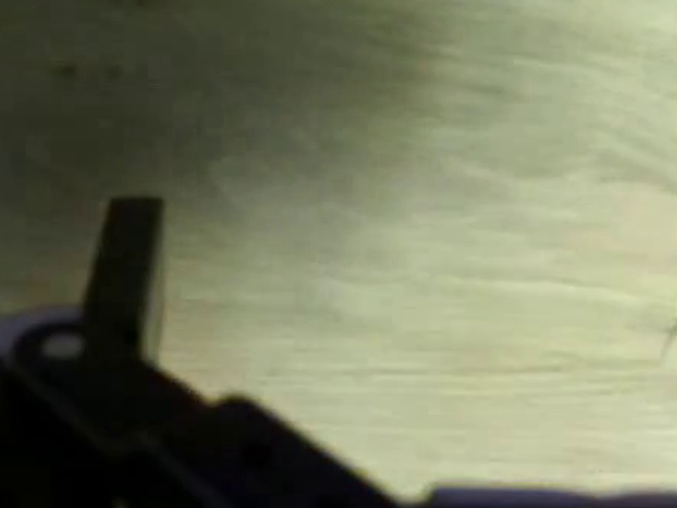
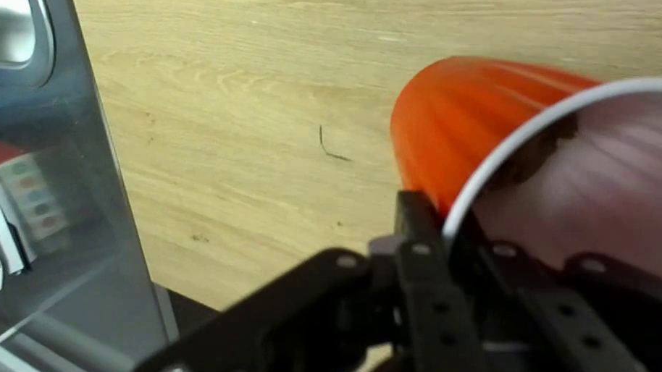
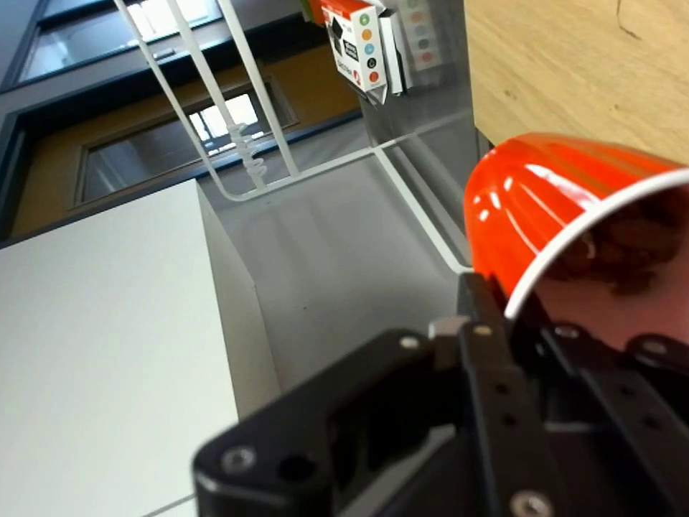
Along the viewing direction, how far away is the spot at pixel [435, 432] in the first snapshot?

approx. 37 cm

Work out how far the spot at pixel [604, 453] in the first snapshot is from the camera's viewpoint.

approx. 39 cm

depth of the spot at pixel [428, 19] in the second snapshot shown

approx. 36 cm

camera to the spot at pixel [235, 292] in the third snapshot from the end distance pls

approx. 33 cm

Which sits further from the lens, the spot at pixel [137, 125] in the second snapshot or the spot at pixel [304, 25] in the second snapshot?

the spot at pixel [137, 125] in the second snapshot

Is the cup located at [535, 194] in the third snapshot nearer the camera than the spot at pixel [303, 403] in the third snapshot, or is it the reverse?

the spot at pixel [303, 403] in the third snapshot

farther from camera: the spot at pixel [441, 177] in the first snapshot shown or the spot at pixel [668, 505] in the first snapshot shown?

the spot at pixel [441, 177] in the first snapshot shown

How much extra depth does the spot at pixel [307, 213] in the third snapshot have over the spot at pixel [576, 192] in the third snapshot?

approx. 139 cm

